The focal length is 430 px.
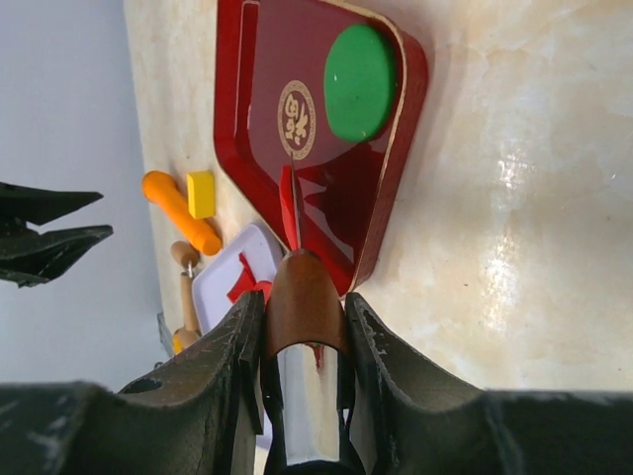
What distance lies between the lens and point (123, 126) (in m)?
0.86

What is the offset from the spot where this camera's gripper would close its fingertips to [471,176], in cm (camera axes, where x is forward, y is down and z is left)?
(4.5, -4.9, -7.4)

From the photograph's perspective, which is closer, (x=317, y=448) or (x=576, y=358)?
(x=317, y=448)

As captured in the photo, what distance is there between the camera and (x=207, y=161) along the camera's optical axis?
510 mm

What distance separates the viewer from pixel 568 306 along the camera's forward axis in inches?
6.49

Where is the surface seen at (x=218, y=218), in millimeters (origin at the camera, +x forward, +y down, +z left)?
(512, -23, 117)

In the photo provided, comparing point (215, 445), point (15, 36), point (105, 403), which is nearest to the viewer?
point (105, 403)

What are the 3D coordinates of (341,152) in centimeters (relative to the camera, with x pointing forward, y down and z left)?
(27.1, -5.3, -1.6)

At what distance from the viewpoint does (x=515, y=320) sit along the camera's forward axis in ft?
0.61

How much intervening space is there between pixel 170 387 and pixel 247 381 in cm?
1.9

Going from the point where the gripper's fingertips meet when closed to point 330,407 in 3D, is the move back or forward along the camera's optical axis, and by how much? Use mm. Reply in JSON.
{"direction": "back", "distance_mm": 51}

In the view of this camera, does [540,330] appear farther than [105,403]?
Yes

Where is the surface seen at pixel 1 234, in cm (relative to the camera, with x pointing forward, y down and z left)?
(39.6, -0.3, 29.4)

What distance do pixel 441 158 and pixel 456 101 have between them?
27 millimetres

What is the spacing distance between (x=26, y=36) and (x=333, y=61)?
2.482 feet

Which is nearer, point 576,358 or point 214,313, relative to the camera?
point 576,358

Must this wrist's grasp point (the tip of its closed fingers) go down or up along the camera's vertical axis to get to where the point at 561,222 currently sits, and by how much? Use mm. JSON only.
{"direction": "up", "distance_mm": 27}

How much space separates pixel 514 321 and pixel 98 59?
0.88 metres

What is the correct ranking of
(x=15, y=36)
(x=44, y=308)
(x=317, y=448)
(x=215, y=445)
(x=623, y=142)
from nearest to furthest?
(x=215, y=445) < (x=317, y=448) < (x=623, y=142) < (x=15, y=36) < (x=44, y=308)

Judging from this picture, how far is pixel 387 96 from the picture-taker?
0.22m

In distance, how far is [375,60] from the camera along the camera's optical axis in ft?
0.72

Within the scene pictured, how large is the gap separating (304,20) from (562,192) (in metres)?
0.21

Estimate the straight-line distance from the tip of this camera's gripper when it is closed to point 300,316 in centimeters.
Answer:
2.6

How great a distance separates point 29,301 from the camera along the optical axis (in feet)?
2.82

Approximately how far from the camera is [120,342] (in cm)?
98.7

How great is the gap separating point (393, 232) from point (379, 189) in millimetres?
35

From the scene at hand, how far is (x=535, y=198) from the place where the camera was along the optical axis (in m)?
0.17
